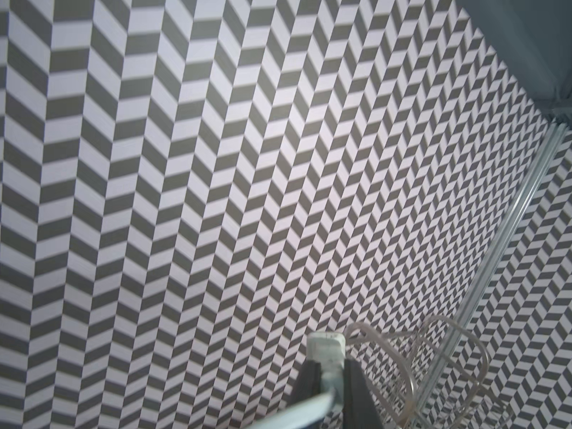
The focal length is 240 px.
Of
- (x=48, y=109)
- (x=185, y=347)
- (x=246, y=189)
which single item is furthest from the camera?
(x=185, y=347)

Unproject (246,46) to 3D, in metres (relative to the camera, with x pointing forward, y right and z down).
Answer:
(0.284, -0.044, -0.181)

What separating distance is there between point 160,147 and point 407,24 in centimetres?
38.2

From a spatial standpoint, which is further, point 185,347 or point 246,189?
point 185,347

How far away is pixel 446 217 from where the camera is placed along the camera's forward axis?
1.782ft

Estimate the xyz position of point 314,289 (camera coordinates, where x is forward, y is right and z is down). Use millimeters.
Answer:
(449, 56, 132)

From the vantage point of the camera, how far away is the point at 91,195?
273 millimetres

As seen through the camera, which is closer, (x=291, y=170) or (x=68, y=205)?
(x=68, y=205)

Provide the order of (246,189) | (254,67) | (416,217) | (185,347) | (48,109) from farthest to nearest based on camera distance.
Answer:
(416,217), (185,347), (246,189), (254,67), (48,109)

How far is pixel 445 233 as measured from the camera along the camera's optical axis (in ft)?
1.84

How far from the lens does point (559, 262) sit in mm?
554

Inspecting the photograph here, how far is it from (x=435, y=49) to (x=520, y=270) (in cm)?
61.6

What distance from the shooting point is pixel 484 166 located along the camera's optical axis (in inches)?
20.85

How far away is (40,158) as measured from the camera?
249mm

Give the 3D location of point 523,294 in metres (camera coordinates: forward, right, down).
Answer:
(0.607, 0.649, 0.205)

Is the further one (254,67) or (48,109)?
(254,67)

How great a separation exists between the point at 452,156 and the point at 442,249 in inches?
8.86

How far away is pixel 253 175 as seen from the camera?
0.34 m

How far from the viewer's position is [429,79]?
1.293ft

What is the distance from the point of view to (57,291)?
28.7 centimetres

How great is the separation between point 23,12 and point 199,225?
226mm

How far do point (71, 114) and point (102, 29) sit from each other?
0.08 m

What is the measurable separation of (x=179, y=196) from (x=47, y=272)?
0.15 m
